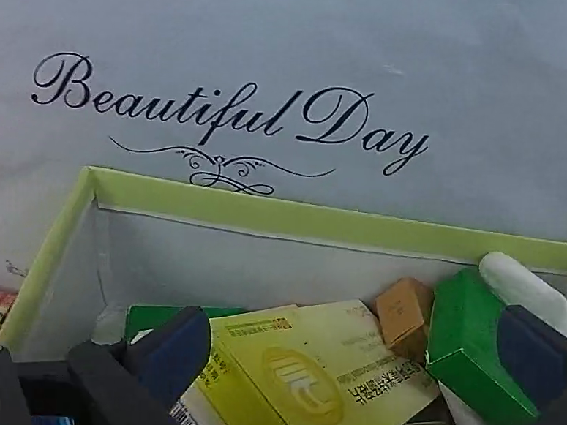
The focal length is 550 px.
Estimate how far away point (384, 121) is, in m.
0.23
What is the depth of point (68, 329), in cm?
20.1
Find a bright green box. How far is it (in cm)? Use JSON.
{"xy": [474, 355], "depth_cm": 20.8}
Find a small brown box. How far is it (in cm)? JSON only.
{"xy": [402, 317], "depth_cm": 25.0}
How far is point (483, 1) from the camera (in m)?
0.20
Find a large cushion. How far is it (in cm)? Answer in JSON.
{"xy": [287, 1], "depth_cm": 19.6}
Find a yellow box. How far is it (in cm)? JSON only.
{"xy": [317, 381], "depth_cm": 18.5}
